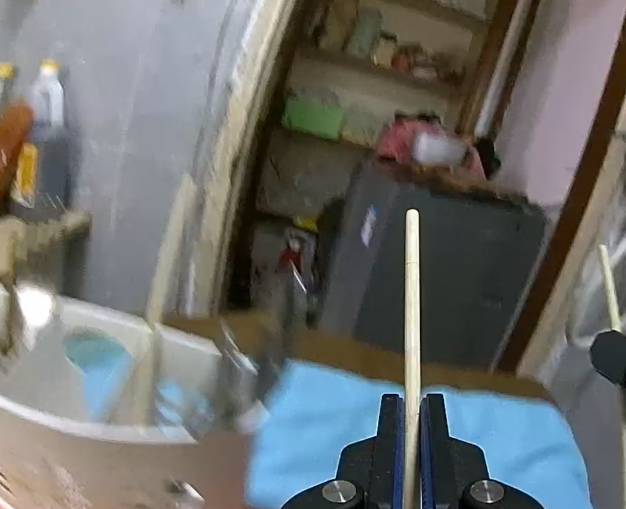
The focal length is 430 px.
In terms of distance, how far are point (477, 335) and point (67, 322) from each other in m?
1.213

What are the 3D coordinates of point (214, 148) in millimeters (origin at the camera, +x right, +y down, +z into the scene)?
(-166, -173, 675)

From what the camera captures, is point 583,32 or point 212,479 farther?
point 583,32

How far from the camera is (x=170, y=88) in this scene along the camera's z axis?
0.633 m

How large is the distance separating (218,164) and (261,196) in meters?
1.317

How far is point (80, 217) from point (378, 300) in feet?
2.568

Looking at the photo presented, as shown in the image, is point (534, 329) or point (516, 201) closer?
point (534, 329)

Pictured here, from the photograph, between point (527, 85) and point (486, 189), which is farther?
point (527, 85)

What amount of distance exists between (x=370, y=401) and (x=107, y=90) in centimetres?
63.7

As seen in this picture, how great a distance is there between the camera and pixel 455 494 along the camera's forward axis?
0.238 ft

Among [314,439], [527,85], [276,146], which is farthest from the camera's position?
[276,146]

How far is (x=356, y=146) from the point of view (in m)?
1.899

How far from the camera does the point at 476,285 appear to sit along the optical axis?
1154 mm

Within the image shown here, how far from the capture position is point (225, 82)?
637 millimetres

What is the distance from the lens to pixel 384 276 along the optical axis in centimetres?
112.0

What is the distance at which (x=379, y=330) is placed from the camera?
1.178 metres

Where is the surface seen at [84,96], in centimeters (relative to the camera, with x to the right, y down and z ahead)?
(-40.8, -27.6, 62.8)

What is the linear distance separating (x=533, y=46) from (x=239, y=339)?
1.742 m

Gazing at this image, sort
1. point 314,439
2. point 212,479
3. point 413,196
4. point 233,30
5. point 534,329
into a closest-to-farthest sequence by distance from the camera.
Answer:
point 212,479
point 314,439
point 233,30
point 534,329
point 413,196

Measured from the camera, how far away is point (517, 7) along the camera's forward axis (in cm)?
160.6

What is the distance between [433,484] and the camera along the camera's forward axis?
0.250ft

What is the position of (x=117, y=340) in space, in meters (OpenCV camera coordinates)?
(-0.103, 0.041, 0.201)

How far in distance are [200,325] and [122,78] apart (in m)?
0.471
